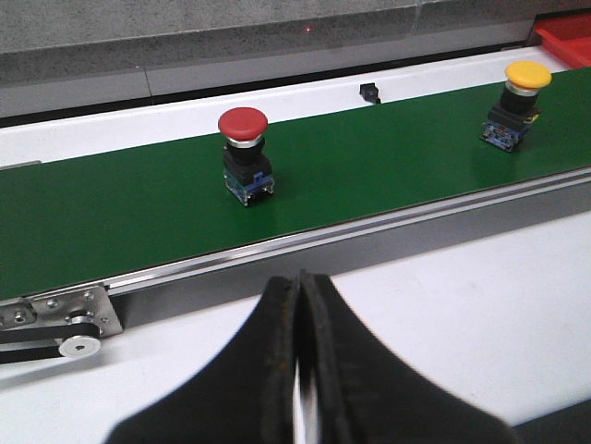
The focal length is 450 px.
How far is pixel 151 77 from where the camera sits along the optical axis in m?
0.586

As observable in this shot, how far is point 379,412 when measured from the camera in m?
0.061

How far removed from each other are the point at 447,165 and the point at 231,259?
21.4 cm

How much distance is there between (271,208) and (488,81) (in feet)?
1.458

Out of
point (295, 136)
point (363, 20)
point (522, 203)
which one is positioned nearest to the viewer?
point (295, 136)

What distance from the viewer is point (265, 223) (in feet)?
1.207

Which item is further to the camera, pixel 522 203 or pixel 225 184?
pixel 522 203

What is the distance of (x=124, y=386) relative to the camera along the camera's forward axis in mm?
345

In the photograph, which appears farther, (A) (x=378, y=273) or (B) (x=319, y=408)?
(A) (x=378, y=273)

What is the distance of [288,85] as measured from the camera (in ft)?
2.138

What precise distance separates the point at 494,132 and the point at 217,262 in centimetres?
28.1

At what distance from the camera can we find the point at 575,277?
0.414 meters

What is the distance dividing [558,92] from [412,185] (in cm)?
23.7

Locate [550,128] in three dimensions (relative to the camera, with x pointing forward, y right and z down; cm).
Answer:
(45.6, 25.4, -7.3)

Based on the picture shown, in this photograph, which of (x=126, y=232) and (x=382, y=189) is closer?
(x=126, y=232)

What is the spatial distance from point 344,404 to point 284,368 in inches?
0.56

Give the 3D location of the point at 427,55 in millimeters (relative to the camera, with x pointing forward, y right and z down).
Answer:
(688, 198, -221)

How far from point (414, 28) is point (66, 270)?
0.537m

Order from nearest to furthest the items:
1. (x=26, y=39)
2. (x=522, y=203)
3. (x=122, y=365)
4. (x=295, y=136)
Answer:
(x=122, y=365) < (x=295, y=136) < (x=522, y=203) < (x=26, y=39)

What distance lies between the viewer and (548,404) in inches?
13.22

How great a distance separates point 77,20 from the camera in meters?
0.565

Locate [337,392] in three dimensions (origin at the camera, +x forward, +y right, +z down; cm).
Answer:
(6.7, 0.6, 2.8)

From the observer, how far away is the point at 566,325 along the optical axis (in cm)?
38.1
